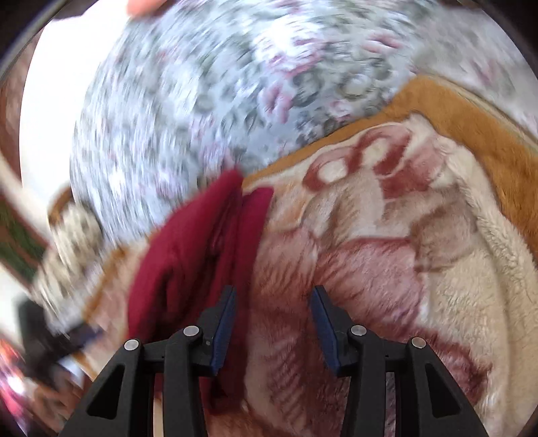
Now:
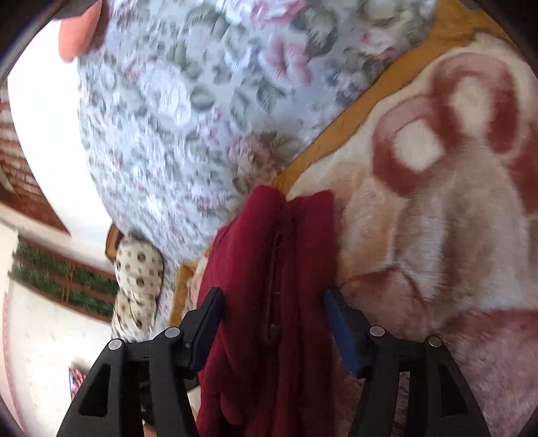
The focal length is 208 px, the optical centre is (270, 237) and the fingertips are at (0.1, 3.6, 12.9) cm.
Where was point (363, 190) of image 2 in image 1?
[293, 190]
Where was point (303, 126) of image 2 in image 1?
[267, 151]
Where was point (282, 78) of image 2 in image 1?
[268, 113]
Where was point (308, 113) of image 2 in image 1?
[274, 143]
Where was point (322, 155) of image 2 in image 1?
[273, 172]
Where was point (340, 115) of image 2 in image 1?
[295, 151]
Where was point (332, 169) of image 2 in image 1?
[277, 180]
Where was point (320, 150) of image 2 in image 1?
[272, 170]
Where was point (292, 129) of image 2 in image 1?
[258, 150]
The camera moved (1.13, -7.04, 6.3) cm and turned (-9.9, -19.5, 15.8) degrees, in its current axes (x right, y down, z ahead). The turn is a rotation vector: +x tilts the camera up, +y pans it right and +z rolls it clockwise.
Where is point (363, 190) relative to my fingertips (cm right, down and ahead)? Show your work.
Match in image 1: (293, 190)
Lens distortion: small
With the camera's turn undone = (293, 190) rotated by (9.9, 19.5, -15.8) degrees = (352, 128)
Disparity in y = 128 - 190 = -62 px
Pixels from centre = 128 - 237 = -109 px
Depth = (focal length × move down - pixels from centre × move ahead) / disparity = (208 × (-7.04) - (-109) × 6.3) / (-62) = (-1464.32 - (-686.7)) / (-62) = -777.62 / (-62) = 12.5 cm
Right of the camera ≈ 6.2 cm
Down from the camera ≈ -3.2 cm
Offset = (right, down, depth) - fingertips = (6.2, -3.2, 12.5) - (0.1, 3.6, 12.9) = (6.1, -6.8, -0.4) cm
Between the fingers? no
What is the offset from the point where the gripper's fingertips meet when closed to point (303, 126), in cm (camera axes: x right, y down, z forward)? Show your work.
Match in image 1: (267, 151)
Lens distortion: too large to triangulate
Depth by eye ≈ 22.4 cm
Right of the camera ≈ 4.1 cm
Down from the camera ≈ -13.6 cm
Offset = (right, down, depth) - fingertips = (4.1, -13.6, 22.4) - (0.1, 3.6, 12.9) = (4.0, -17.2, 9.5) cm
Between the fingers? no
